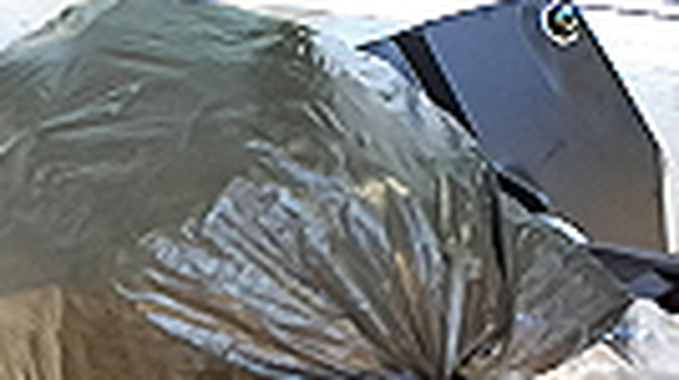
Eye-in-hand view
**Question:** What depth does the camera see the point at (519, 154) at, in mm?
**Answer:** Its depth is about 536 mm.

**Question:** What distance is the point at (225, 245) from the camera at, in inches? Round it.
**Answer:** Its depth is about 5 in.

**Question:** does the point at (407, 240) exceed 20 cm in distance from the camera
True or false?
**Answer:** False

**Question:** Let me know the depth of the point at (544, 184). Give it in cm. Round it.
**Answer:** About 54 cm from the camera.

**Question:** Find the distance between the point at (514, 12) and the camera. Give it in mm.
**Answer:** Its depth is about 577 mm.

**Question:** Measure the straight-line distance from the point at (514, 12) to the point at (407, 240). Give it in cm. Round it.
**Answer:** Roughly 54 cm in a straight line.

